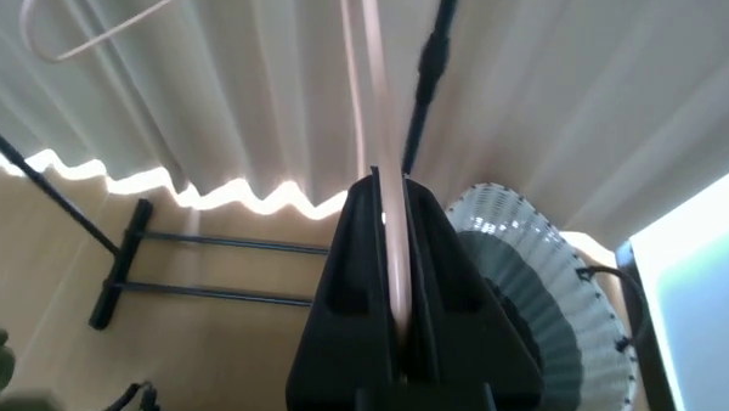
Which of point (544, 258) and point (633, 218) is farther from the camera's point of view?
point (633, 218)

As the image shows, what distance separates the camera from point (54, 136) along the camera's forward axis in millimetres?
1026

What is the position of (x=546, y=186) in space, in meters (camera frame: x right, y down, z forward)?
(0.509, -0.052, 1.112)

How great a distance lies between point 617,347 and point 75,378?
1200 mm

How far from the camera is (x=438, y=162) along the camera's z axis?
3.671ft

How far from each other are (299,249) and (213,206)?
30.2 cm

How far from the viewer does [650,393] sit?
974mm

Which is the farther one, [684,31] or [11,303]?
[11,303]

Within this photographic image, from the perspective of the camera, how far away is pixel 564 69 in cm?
81.7

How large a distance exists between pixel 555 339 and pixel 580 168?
0.444m

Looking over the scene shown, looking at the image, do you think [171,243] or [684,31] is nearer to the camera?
[684,31]

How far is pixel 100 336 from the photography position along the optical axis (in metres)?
1.007

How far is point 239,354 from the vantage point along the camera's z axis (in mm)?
1019

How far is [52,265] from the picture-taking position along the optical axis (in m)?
1.075

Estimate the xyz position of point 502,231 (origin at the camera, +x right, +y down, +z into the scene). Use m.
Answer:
(0.310, 0.060, 0.893)

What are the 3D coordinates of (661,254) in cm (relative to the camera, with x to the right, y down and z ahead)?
(79.4, 13.2, 105.4)

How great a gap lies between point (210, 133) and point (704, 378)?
132.0 cm

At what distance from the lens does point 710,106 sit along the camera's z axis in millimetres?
805

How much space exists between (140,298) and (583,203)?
1.270 m

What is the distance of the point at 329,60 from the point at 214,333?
753 millimetres

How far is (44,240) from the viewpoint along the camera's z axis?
1104 millimetres
